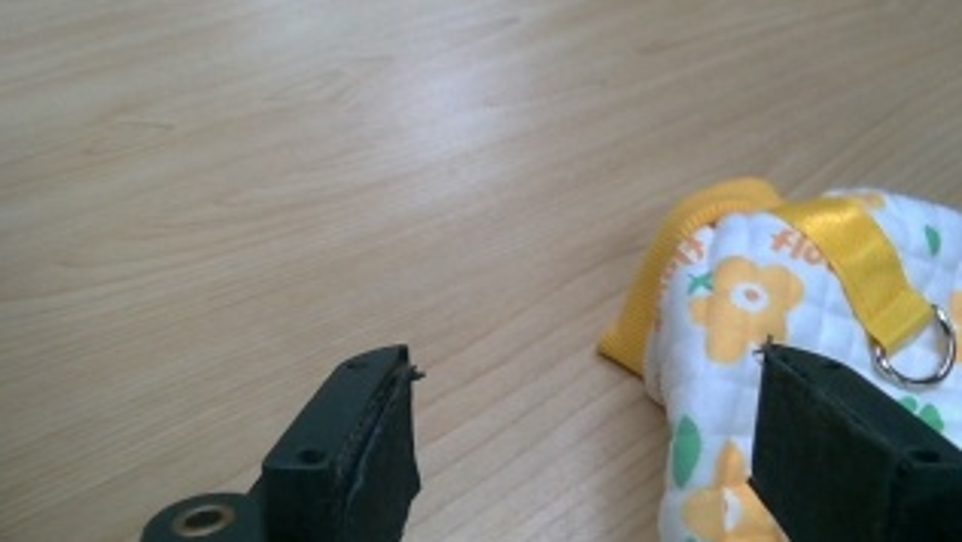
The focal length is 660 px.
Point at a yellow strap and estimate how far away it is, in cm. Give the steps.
Location: (838, 226)
Edges: (812, 202), (914, 330)
Span in pixels = √((914 − 812)² + (330 − 202)²) = 164 px
Real span ≈ 4.2 cm
Distance from the camera = focal length × real span ÷ span in pixels = 660 × 4.2 ÷ 164 = 16.9 cm
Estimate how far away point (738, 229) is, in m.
0.169
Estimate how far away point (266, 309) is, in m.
0.211
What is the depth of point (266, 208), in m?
0.237
